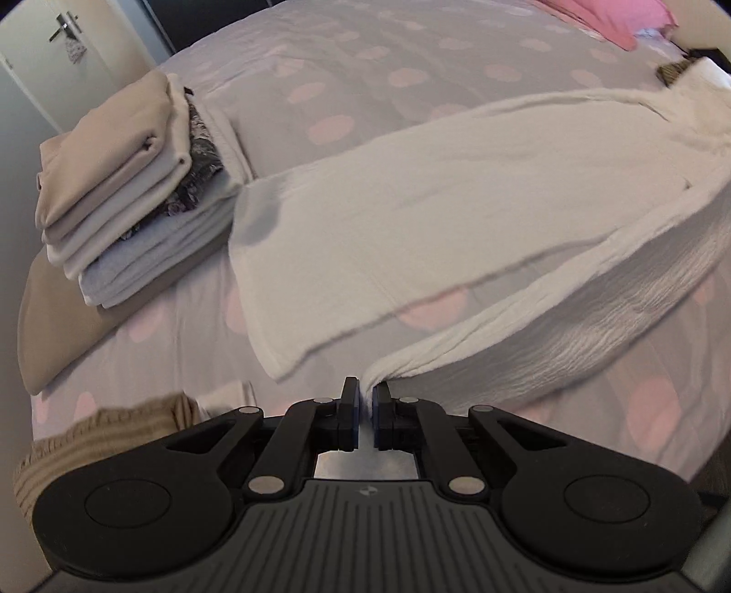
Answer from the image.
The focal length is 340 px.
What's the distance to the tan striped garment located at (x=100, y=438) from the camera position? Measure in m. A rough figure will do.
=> 0.19 meters
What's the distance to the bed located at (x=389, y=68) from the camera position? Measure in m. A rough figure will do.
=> 0.50 meters
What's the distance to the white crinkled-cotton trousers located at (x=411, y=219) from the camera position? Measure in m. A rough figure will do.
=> 0.35 meters
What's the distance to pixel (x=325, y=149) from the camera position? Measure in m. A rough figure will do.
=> 0.43 meters
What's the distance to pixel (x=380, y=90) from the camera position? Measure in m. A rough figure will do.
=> 0.47 meters
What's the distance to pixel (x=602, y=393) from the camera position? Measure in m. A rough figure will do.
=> 0.24 meters
